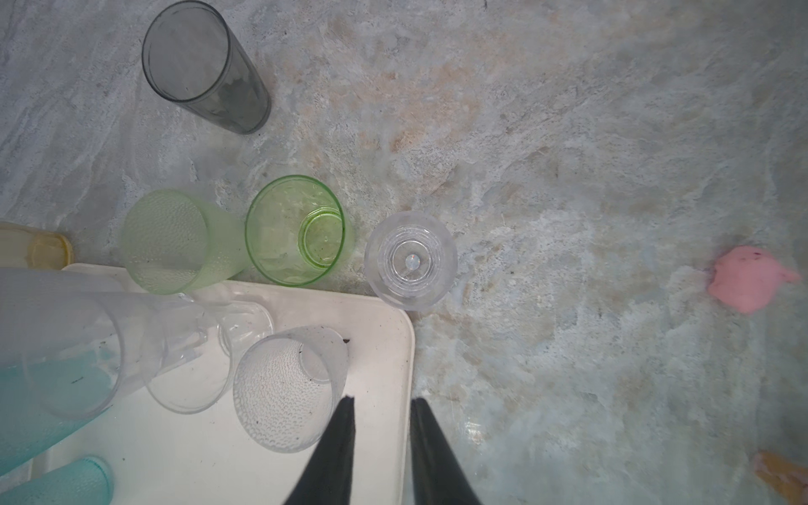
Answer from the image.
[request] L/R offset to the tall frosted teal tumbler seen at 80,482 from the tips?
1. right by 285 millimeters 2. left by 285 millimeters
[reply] 2.
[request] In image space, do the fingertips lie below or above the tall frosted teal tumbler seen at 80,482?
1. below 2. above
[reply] 2.
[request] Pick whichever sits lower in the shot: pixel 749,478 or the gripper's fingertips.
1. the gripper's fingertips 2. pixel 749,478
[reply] 2.
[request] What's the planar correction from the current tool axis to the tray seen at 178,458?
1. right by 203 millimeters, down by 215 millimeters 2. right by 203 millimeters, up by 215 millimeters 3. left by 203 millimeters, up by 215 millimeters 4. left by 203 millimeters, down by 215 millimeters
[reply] 4.
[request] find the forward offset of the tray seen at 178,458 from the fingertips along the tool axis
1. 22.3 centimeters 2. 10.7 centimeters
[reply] 2.
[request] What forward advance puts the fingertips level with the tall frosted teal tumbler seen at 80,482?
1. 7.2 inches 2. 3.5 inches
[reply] 2.
